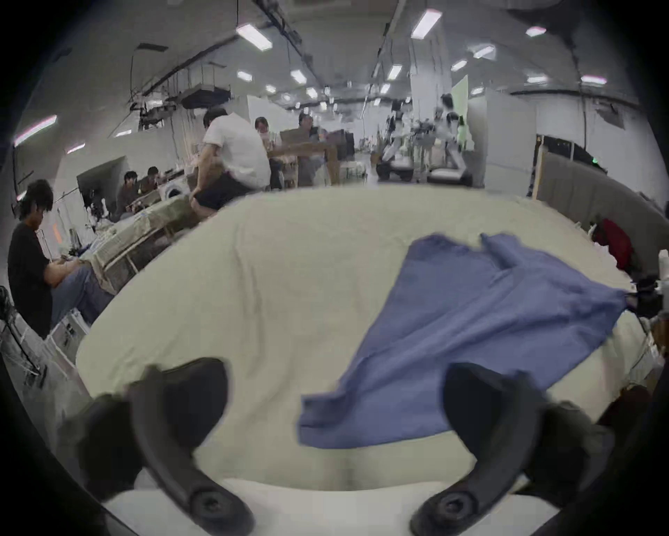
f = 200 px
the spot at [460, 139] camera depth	7.3 ft.
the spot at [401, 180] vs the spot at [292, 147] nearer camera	The spot at [292, 147].
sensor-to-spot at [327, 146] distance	5.1 ft.
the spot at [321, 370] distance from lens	0.7 ft.
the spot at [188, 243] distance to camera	2.0 ft.
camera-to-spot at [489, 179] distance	7.6 ft.
